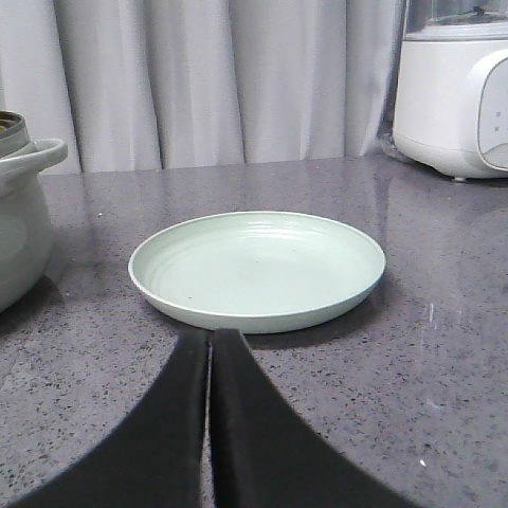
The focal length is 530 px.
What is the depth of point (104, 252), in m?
0.515
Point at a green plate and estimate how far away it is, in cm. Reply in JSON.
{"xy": [257, 266], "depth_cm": 44.4}
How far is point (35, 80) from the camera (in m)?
0.756
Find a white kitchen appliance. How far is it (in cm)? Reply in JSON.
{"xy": [476, 90], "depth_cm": 58.3}
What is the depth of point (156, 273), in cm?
43.0
